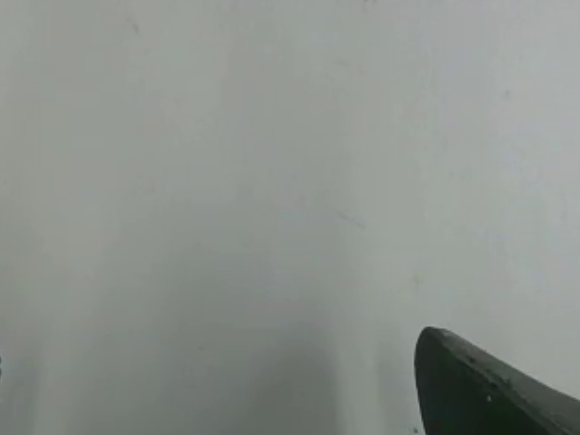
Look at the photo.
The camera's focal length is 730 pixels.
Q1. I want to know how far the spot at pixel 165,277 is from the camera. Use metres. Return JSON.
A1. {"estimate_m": 0.198}

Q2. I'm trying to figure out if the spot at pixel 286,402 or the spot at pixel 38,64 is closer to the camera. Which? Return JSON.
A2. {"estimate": "spot at pixel 286,402"}

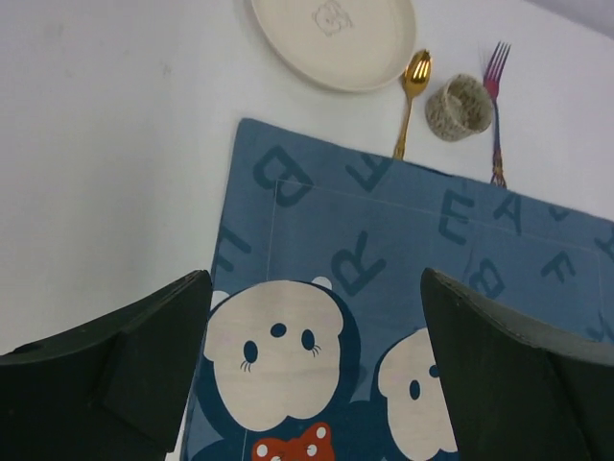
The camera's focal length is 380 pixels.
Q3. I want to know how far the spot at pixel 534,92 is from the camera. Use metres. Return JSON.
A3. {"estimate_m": 0.538}

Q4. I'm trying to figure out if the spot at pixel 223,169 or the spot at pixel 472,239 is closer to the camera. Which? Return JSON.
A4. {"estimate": "spot at pixel 223,169"}

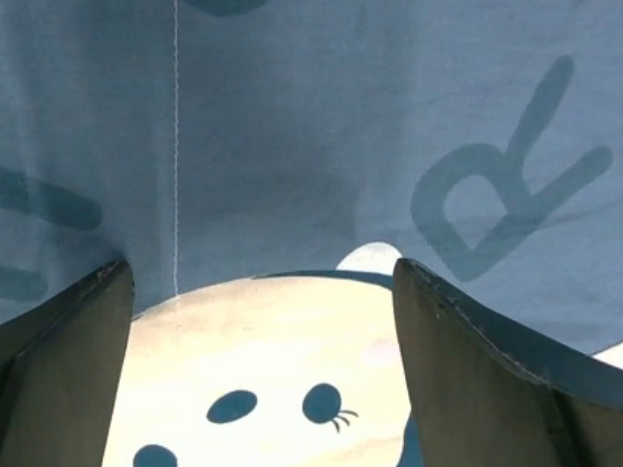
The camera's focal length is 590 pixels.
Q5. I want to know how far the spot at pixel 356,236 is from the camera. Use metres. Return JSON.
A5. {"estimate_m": 0.161}

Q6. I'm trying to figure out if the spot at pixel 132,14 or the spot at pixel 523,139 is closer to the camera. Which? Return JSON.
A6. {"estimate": "spot at pixel 132,14"}

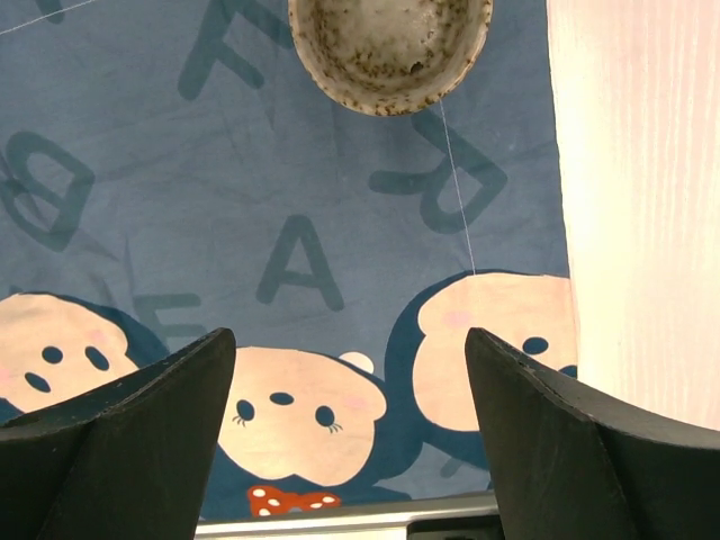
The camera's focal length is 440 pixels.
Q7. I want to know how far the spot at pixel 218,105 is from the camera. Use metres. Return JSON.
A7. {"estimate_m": 0.211}

